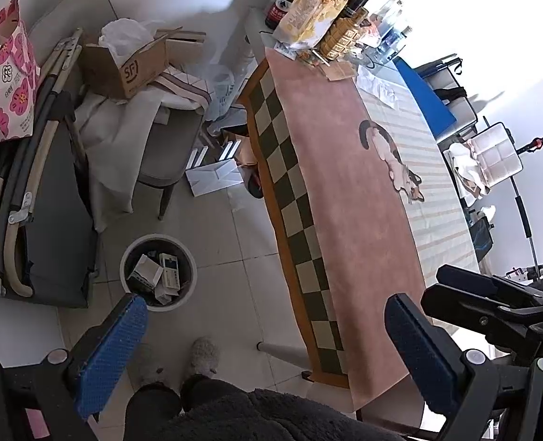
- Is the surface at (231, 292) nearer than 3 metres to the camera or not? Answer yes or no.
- Yes
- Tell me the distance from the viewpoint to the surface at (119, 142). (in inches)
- Approximately 24.8 inches
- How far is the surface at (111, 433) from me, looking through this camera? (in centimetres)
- Approximately 74.9 centimetres
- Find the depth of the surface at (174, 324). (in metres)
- Approximately 1.019 metres
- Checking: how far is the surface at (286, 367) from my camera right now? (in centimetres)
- Approximately 115.6 centimetres
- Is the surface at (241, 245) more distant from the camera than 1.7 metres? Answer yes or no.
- No
